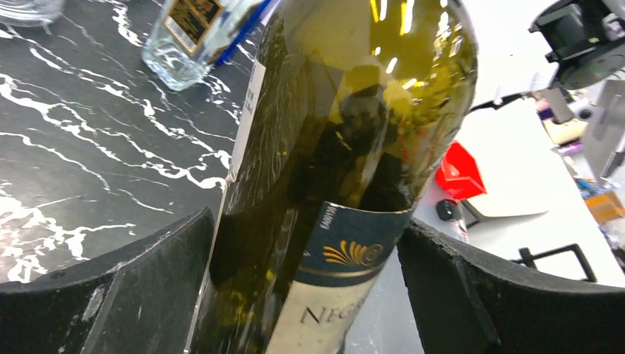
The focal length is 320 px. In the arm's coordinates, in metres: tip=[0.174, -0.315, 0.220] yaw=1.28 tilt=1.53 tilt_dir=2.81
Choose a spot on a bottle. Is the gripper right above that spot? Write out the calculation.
Bottle: at (359, 96)
Spot straight below the gripper: (144, 305)
Offset right in the image ~ -0.041 m, ignoring height (the point only appears right of the landing spot because of the viewpoint)
Offset up in the image ~ -0.010 m, ignoring height (the point only appears above the landing spot because of the viewpoint)
Image right, in the arm's axes = (cos(yaw), sin(yaw)) = (cos(1.28), sin(1.28)) = (0.287, 0.958)
Image up, in the arm's axes = (-sin(yaw), cos(yaw)) = (-0.958, 0.287)
Move = offset right * image right + offset up * image up = -0.041 * (0.287, 0.958) + (-0.010) * (-0.958, 0.287) = (-0.002, -0.042) m
Target = tip + move = (0.174, -0.315) + (-0.002, -0.042) = (0.172, -0.357) m
Length of the move = sqrt((-0.002)**2 + (-0.042)**2) = 0.042 m
Lined up (within 0.02 m)? 0.042 >= 0.02, so no
